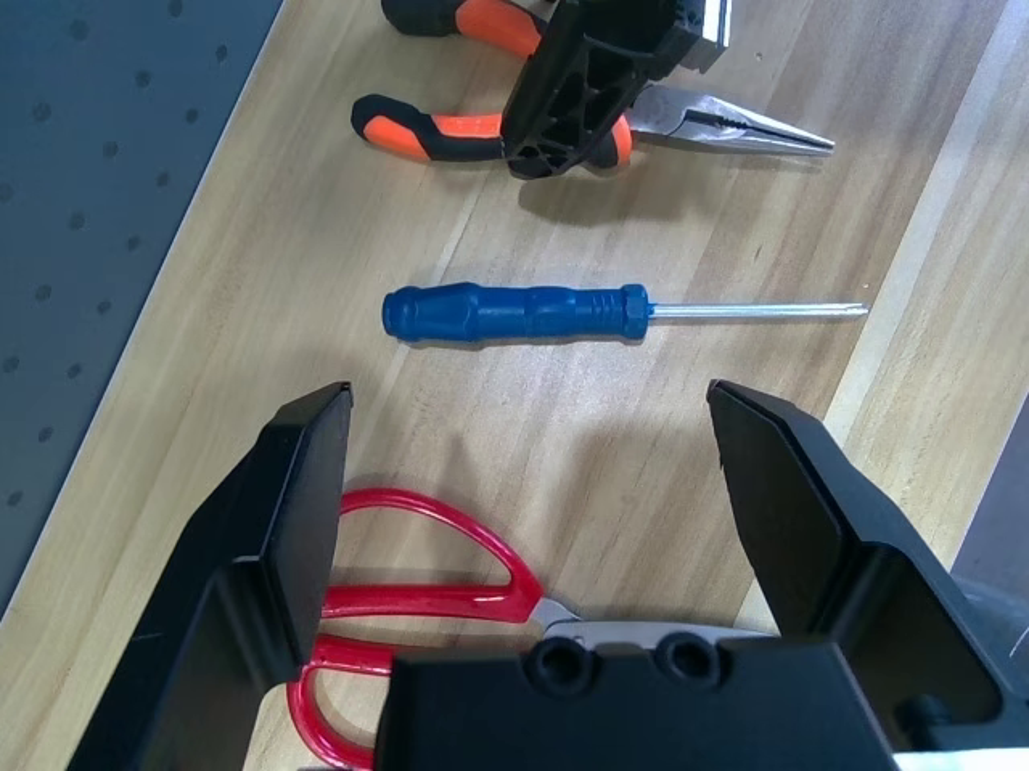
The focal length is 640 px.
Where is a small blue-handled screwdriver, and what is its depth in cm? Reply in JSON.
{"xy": [455, 312], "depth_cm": 21.1}
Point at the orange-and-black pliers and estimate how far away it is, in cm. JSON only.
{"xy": [391, 124], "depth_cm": 22.5}
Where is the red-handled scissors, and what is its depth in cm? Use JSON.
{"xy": [520, 601], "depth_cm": 21.2}
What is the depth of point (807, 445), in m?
0.10
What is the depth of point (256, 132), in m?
0.24
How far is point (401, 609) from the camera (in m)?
0.22
